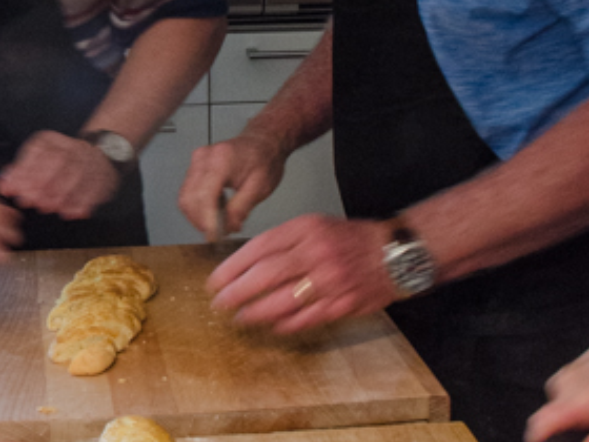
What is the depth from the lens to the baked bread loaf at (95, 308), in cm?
134.5
